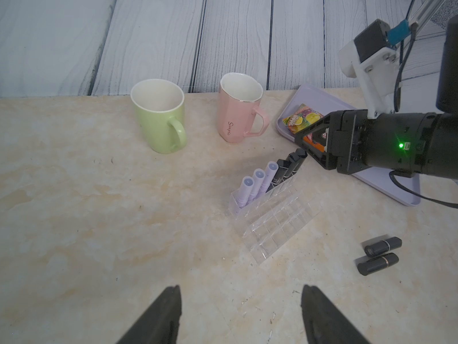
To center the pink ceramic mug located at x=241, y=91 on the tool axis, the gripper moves 1.2 cm to the right and 6.6 cm up.
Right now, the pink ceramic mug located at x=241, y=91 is 36.2 cm from the gripper tips.
